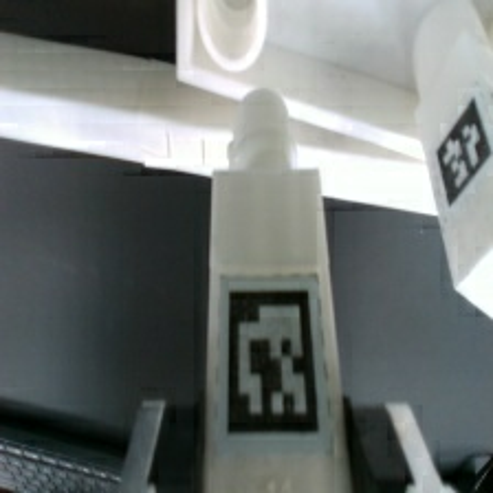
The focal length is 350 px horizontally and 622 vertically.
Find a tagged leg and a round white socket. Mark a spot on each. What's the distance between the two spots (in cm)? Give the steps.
Tagged leg: pixel (458, 144), depth ≈ 16.0 cm
Round white socket: pixel (225, 31), depth ≈ 17.8 cm
Offset across the image ≈ 11.4 cm
Depth offset = 17.8 - 16.0 = 1.8 cm
Total distance = √(offset across the image² + depth offset²) = √(11.4² + 1.8²) = 11.5 cm
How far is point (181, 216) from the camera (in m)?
0.264
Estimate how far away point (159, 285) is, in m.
0.301
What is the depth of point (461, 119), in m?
0.161
